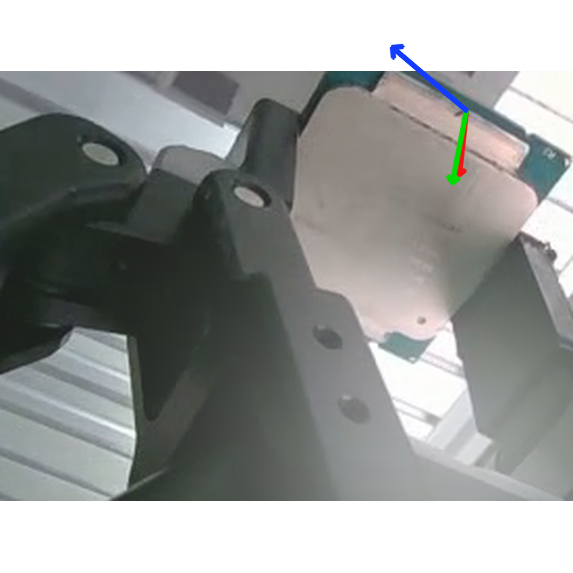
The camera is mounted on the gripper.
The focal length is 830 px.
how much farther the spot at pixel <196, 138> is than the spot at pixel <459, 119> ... 27cm
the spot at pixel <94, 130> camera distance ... 11cm
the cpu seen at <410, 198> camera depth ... 15cm
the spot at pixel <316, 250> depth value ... 15cm
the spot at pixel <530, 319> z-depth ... 14cm
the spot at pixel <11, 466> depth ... 55cm
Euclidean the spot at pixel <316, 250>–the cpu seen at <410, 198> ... 2cm
